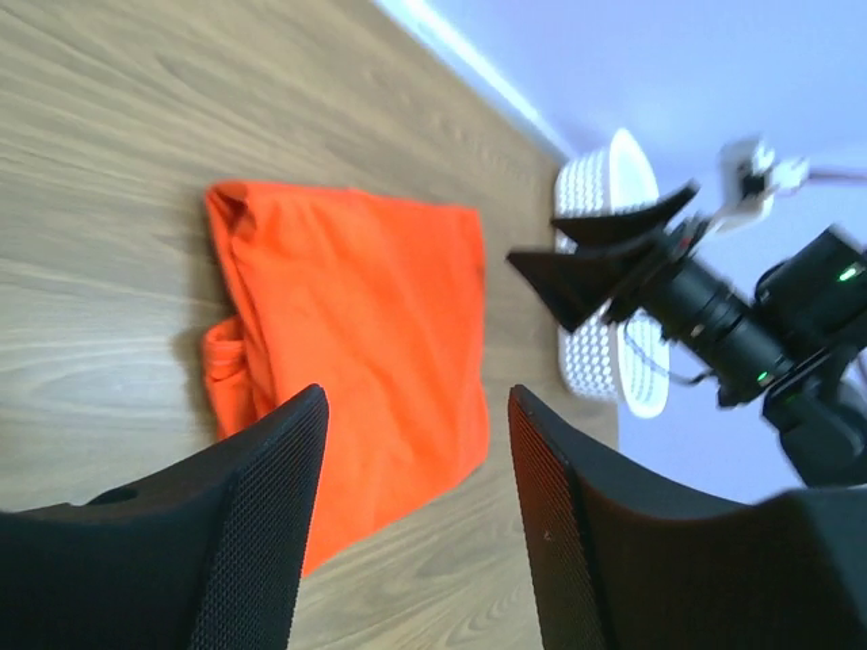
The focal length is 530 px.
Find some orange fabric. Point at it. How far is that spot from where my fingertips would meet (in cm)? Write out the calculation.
Where the fingertips would meet: at (416, 390), depth ≈ 14.9 cm
Orange fabric: at (356, 287), depth ≈ 34.0 cm
Forward = object depth − fingertip depth = 34.0 − 14.9 = 19.1 cm
Right of the fingertips ≈ -4.6 cm
Down from the fingertips ≈ -4.5 cm
Straight-line distance = √(forward² + right² + down²) = √(19.1² + (-4.6)² + (-4.5)²) = 20.2 cm
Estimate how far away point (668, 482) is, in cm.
8.2
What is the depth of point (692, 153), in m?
0.77
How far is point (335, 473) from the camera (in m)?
0.31
